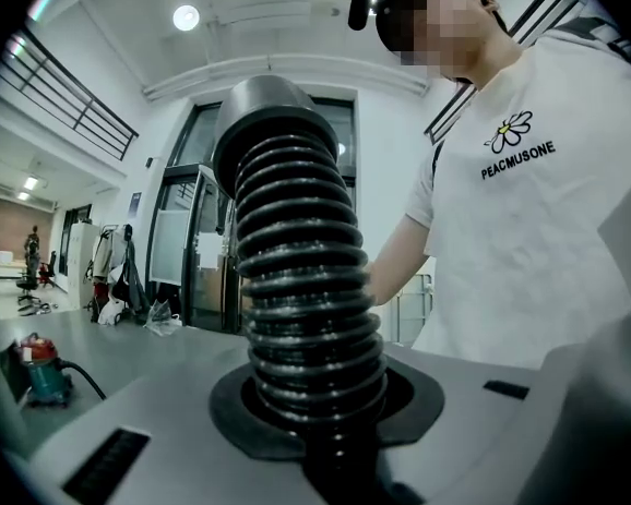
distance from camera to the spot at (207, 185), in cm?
I'd estimate 250.2 centimeters.

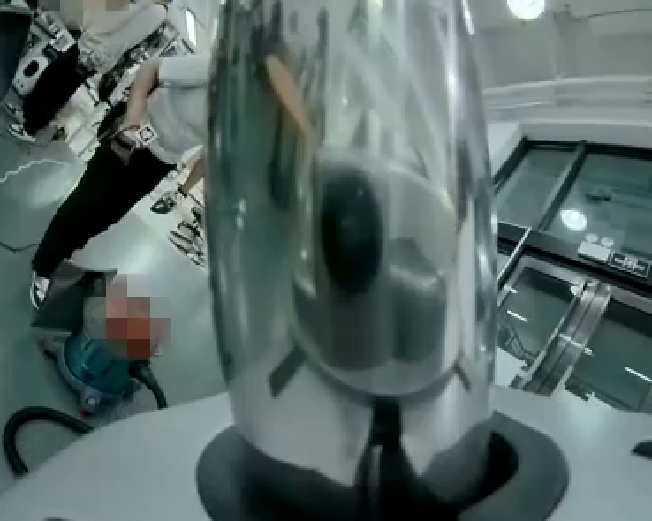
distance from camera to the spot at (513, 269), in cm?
I'd estimate 226.4 centimeters.

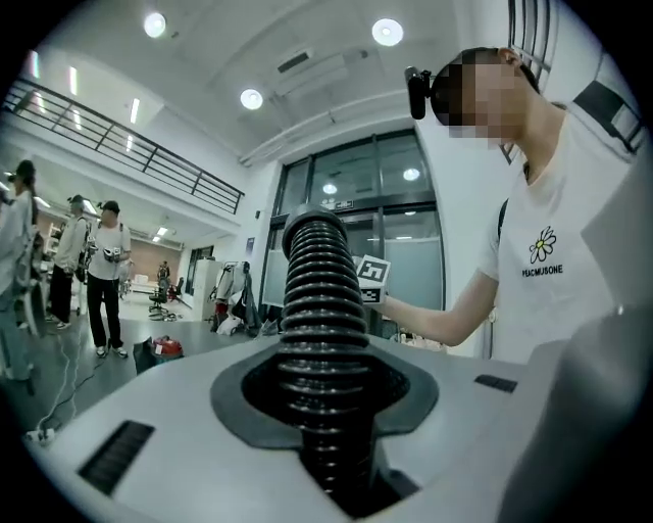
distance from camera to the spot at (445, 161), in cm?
I'd estimate 182.4 centimeters.

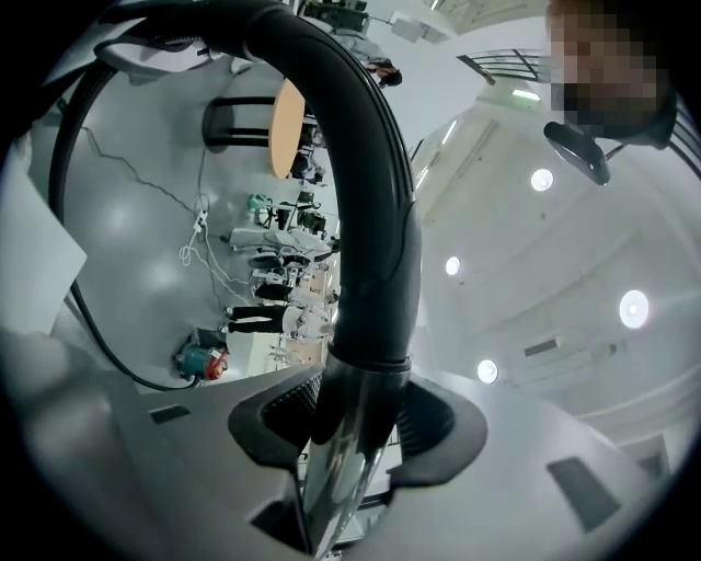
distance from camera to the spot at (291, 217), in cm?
I'd estimate 253.7 centimeters.

